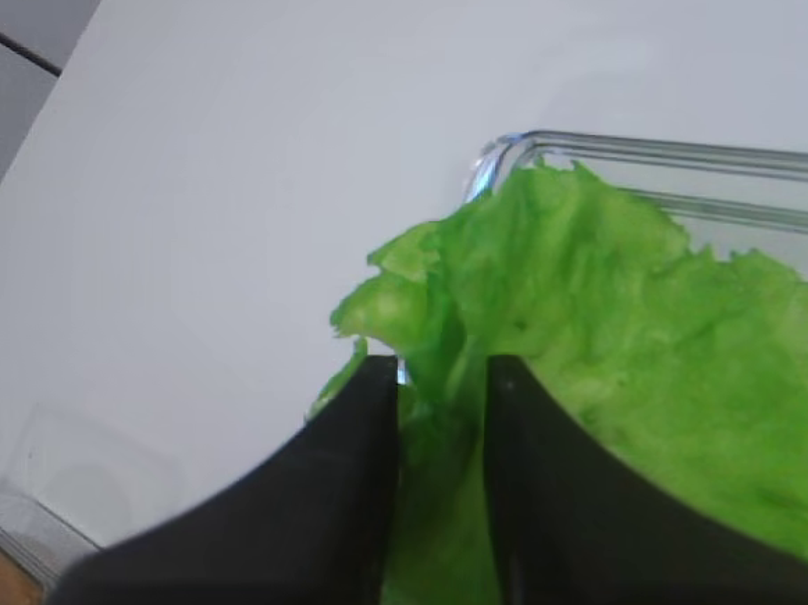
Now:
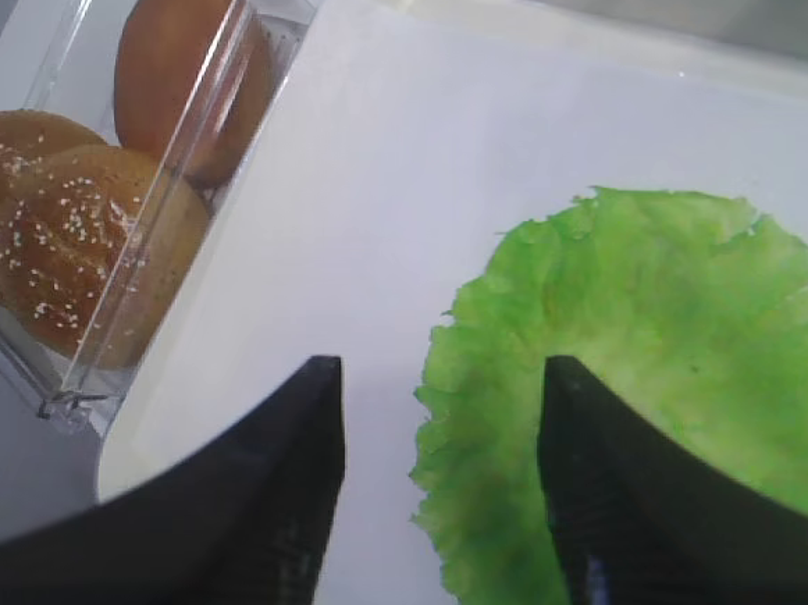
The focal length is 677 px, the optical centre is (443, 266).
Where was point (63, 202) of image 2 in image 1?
out of view
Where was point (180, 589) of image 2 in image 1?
on the gripper
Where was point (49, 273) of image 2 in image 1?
out of view
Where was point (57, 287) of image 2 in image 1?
out of view
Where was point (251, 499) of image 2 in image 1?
on the gripper
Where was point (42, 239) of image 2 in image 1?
out of view
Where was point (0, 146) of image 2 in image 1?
out of view
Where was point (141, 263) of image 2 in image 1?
out of view
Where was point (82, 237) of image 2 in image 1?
out of view
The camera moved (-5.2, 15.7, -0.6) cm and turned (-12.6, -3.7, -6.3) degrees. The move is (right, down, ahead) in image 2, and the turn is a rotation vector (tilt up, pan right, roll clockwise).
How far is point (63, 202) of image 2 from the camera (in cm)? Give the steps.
In image 1: out of view, so can't triangulate
Depth ≈ 27.2 cm
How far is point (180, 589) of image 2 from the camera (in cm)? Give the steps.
In image 1: it moves with the camera, so can't triangulate
Depth ≈ 5.0 cm
